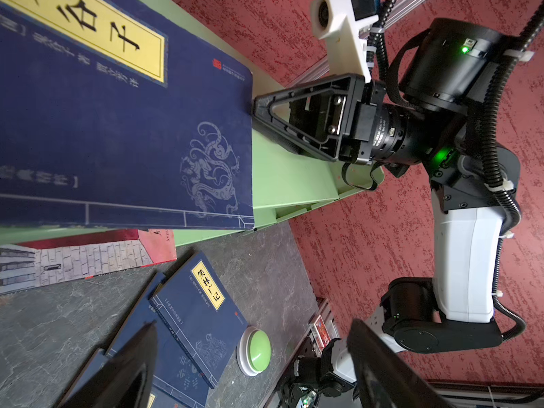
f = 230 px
To line the gripper up with the book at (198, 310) along the image's horizontal axis, should it move left or right?
A) right
B) left

B

Can you tell me whether moving the gripper 34 centimetres forward would bring its fingertips beyond the book?
A) No
B) Yes

B

Measured directly from the gripper's fingertips, is the yellow label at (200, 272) at most 20 centimetres away?
A) Yes
B) No

B

